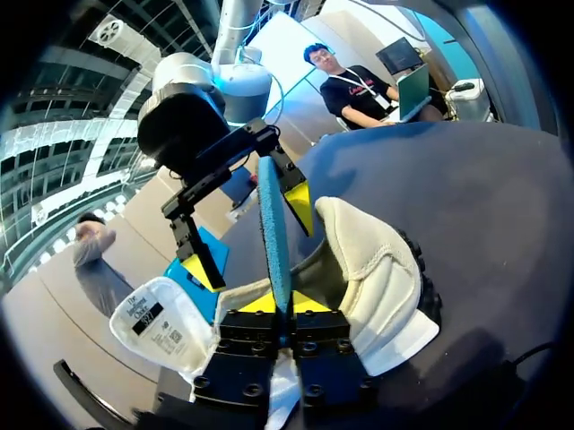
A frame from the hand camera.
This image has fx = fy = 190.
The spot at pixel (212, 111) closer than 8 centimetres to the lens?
no

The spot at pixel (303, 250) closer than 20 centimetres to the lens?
no

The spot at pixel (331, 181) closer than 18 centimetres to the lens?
no

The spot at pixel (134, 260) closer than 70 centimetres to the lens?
no

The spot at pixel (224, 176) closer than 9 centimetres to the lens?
no

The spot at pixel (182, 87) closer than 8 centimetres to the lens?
no

